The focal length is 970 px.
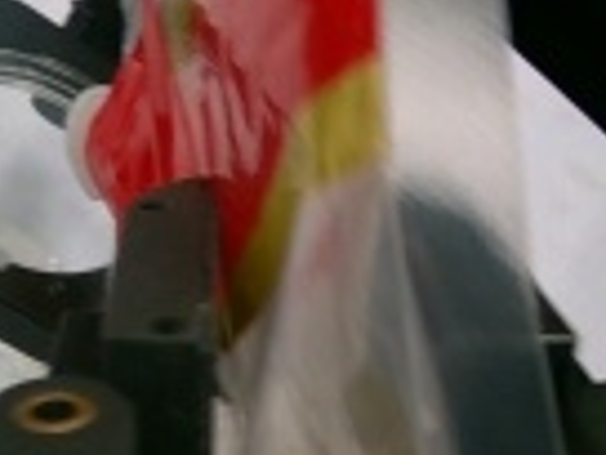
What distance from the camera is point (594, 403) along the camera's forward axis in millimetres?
77

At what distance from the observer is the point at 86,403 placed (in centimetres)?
7.4

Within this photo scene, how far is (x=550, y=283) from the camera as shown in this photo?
421 mm

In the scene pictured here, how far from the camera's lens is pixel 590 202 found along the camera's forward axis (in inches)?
18.32

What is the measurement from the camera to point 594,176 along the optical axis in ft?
1.562

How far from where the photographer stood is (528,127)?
46.4 centimetres

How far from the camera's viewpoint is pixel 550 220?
44.1 centimetres

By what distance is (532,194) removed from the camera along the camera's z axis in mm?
443

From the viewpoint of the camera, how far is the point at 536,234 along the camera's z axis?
0.430 m

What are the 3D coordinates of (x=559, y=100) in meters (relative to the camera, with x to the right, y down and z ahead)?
(0.123, -0.062, 0.490)
